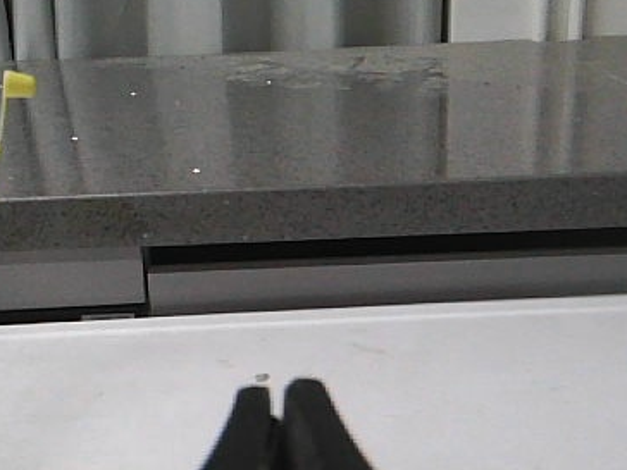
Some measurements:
What's the distance from my viewpoint to the spot at pixel column 503, row 355? Answer in cm.
about 55.1 centimetres
the depth at the spot at pixel column 533, row 460? Answer in cm.
about 44.9 centimetres
Estimate the camera's range to the spot at pixel column 104, row 205. Answer in cm.
about 57.7 centimetres
Tell me the distance between the camera and the spot at pixel column 240, row 18. Answer in cm.
about 117.1 centimetres
Kindly provide the distance between the spot at pixel column 104, row 205 and the spot at pixel column 598, row 222. Answer in cm.
about 34.3 centimetres
